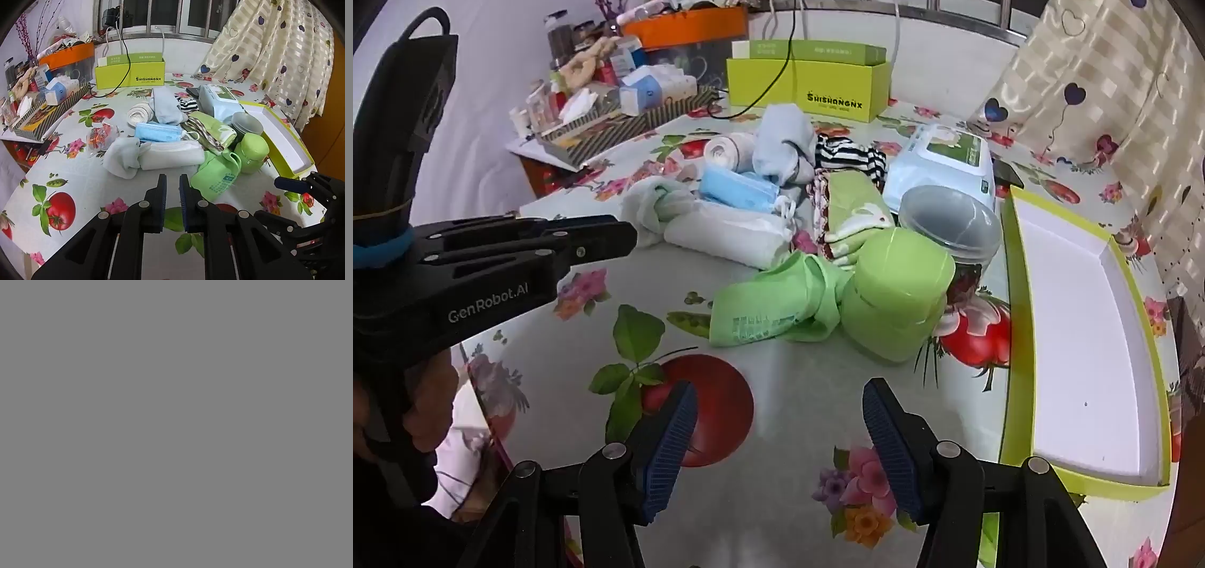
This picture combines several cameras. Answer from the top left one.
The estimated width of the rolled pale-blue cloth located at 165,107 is 49 millimeters.
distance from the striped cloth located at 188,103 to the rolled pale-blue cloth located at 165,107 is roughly 64 millimeters
